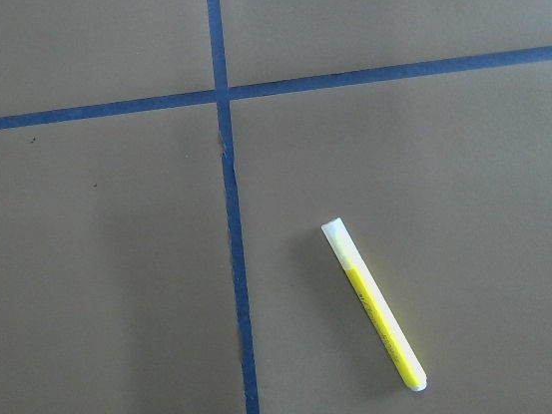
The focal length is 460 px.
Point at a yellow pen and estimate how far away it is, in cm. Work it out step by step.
Location: (413, 374)
Edges: (329, 221), (421, 389)
Size in the image = √((421 - 329)² + (389 - 221)²) = 192 px
Actual size ≈ 13.7 cm
Depth = focal length · actual size / size in the image = 460 · 13.7 / 192 = 32.8 cm
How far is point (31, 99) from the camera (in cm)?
38.2
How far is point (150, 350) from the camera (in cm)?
36.3
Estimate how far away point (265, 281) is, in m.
0.35
